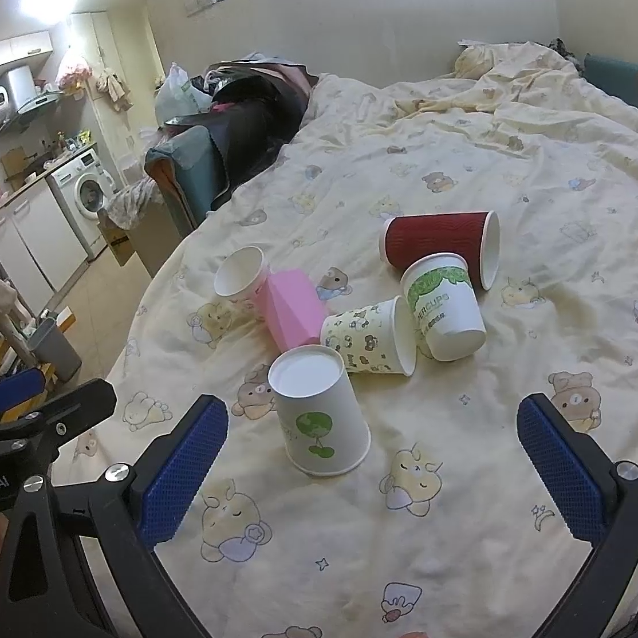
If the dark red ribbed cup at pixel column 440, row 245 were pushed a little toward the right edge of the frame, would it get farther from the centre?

yes

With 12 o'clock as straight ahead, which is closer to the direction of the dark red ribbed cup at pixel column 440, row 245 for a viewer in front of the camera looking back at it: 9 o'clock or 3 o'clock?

9 o'clock

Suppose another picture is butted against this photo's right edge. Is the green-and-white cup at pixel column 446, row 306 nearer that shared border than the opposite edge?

yes

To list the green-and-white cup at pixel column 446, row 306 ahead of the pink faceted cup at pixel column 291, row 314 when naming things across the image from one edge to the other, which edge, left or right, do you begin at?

right

